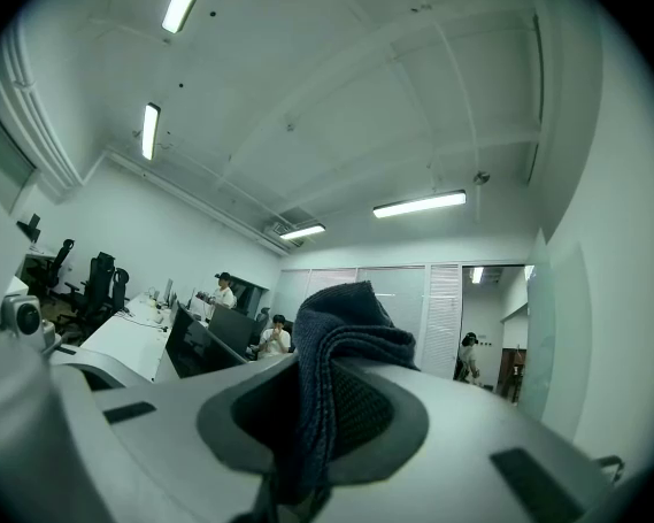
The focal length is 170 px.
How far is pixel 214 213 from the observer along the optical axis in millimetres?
3239

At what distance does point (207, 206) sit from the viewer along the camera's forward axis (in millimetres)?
3072

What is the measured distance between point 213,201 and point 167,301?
2.38 metres

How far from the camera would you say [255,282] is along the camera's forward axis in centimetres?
424.7

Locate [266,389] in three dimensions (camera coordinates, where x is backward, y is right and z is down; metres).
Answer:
(-0.070, -0.029, 0.063)

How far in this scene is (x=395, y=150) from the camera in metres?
2.14

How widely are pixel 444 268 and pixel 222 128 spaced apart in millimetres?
3854

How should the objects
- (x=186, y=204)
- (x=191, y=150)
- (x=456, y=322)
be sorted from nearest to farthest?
(x=456, y=322) < (x=191, y=150) < (x=186, y=204)

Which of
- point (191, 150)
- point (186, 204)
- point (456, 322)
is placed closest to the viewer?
point (456, 322)

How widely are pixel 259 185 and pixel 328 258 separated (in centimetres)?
211.9

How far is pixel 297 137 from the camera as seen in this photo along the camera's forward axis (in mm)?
2206

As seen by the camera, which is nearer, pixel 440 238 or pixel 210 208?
pixel 440 238

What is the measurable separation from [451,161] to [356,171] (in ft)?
4.63

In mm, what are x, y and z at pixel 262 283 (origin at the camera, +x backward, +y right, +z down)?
(-4393, -1713, 578)

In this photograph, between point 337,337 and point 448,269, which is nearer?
point 337,337

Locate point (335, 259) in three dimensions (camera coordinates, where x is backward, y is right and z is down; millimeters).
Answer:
(-3610, 168, -49)

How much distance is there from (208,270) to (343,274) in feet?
9.71

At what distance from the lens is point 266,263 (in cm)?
447.5

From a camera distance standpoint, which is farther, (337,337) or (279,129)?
(279,129)

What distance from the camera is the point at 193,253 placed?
3141 millimetres

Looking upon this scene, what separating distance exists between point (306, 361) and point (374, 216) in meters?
3.55

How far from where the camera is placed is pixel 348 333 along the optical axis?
0.312 ft

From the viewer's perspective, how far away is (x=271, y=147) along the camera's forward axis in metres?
2.39
